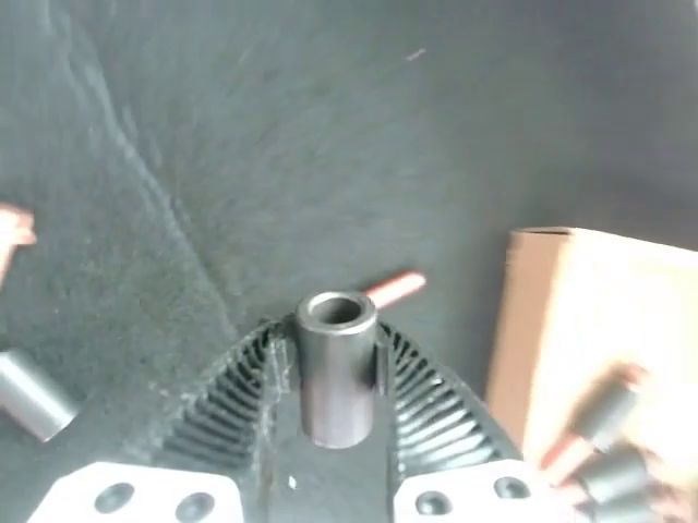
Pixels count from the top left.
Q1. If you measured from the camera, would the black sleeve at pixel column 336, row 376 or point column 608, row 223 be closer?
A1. The black sleeve at pixel column 336, row 376.

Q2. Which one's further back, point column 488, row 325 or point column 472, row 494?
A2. Point column 488, row 325.

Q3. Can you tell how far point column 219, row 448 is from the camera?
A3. 3.5 inches.

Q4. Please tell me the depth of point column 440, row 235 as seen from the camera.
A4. 9.9 inches.

